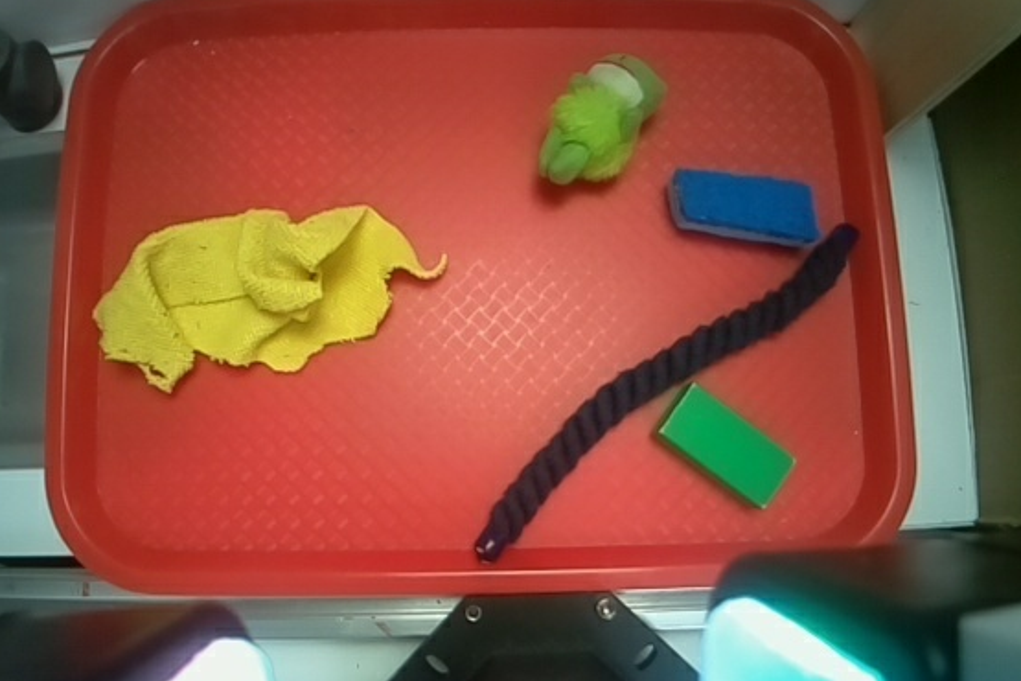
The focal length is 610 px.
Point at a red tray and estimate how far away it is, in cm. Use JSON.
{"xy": [359, 468], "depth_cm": 28.6}
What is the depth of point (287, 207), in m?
0.292
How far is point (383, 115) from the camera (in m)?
0.297
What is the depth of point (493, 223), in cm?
29.5
